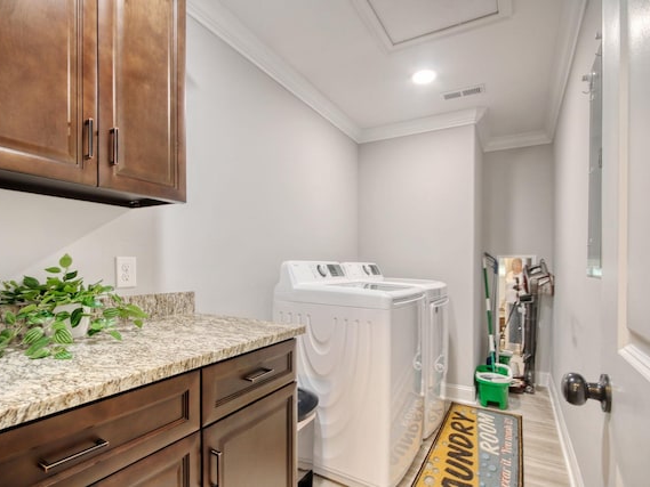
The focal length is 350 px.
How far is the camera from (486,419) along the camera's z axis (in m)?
2.61

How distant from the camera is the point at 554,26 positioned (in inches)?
72.1

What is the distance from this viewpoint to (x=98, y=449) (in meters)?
0.73

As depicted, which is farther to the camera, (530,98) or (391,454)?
(530,98)

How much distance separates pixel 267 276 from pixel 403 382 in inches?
38.9

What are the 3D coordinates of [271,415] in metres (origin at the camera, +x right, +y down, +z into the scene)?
(-0.18, 0.58, 1.19)

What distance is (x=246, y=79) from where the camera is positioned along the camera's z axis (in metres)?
2.02

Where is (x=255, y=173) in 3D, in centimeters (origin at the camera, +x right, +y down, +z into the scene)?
(-41, -41, 208)

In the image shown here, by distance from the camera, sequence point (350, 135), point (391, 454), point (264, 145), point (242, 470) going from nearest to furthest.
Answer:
point (242, 470) < point (391, 454) < point (264, 145) < point (350, 135)

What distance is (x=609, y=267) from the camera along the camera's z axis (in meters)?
0.62

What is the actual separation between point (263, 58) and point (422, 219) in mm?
1813

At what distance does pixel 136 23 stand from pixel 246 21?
84 cm

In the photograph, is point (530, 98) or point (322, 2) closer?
point (322, 2)

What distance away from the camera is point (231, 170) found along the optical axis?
191 cm

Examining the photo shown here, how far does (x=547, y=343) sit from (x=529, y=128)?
6.74 feet

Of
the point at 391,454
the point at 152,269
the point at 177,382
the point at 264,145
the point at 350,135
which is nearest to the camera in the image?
the point at 177,382

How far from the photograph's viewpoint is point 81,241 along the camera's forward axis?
129 cm

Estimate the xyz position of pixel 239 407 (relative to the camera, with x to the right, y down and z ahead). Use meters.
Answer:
(-0.26, 0.50, 1.06)

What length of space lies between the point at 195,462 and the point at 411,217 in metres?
2.61

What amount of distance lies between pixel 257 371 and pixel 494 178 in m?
3.30

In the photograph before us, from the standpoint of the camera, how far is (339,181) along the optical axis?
10.1ft

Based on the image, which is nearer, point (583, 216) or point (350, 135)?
point (583, 216)

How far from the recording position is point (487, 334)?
349cm
